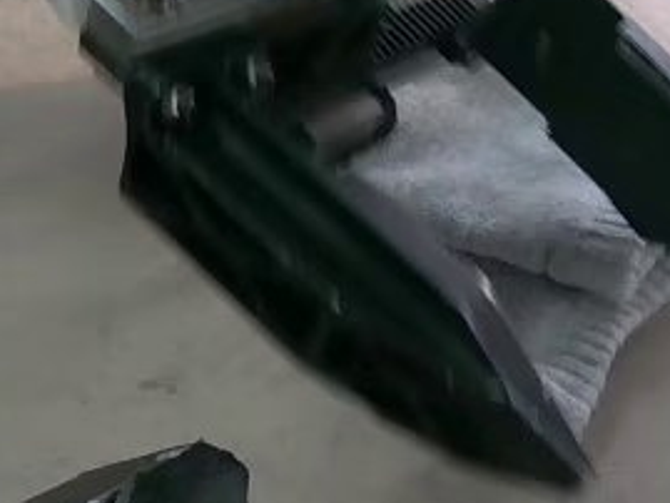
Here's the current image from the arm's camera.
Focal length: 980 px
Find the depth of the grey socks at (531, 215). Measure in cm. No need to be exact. 21 cm, roughly.
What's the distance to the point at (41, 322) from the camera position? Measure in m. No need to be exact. Looks like 0.22 m.
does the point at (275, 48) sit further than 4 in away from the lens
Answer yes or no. yes
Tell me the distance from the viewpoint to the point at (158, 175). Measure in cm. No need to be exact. I'd estimate 16 cm.
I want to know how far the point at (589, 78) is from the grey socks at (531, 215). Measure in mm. Approximately 34 mm.
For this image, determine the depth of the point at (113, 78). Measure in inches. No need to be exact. Close to 6 in.
